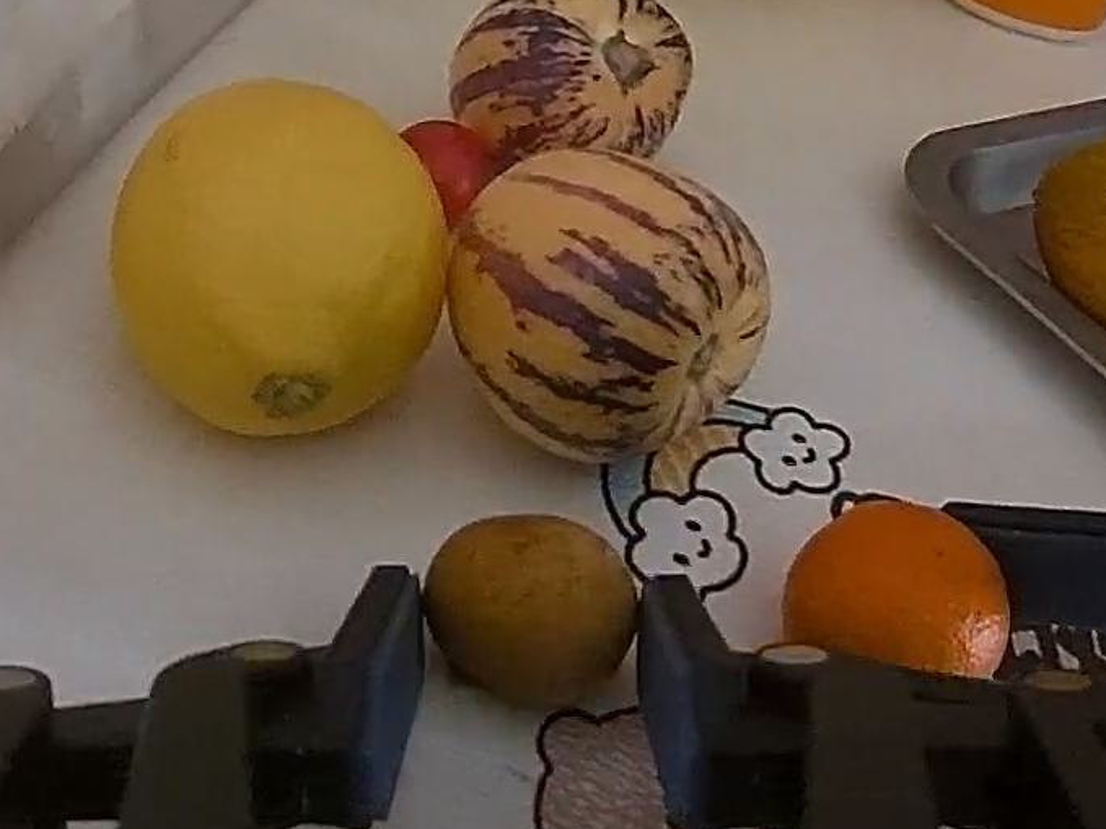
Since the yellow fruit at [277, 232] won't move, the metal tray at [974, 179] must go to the left in the image to meet it.
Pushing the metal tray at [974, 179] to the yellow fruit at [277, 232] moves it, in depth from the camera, closer
